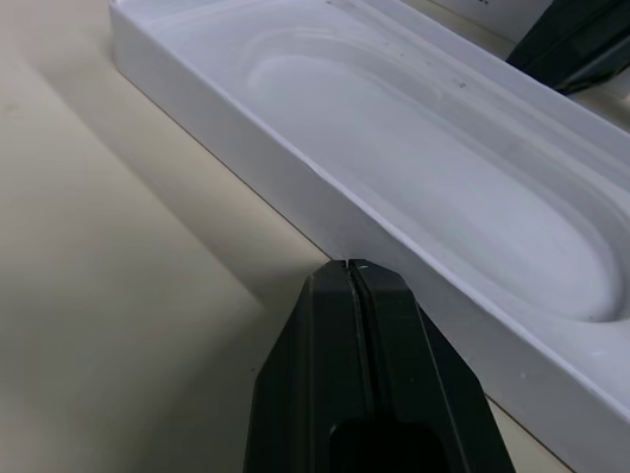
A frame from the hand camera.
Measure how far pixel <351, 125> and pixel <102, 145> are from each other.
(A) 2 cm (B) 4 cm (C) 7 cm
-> C
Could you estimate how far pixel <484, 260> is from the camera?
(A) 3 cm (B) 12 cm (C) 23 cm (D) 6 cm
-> B
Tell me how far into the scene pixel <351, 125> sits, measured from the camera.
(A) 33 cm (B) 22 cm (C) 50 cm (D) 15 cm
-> D
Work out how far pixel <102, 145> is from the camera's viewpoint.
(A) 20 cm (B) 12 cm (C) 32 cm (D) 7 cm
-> B
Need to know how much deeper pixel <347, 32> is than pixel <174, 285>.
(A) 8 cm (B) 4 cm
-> A
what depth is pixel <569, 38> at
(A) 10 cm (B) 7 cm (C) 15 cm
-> C
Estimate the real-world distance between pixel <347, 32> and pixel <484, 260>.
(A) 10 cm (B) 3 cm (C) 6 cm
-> A
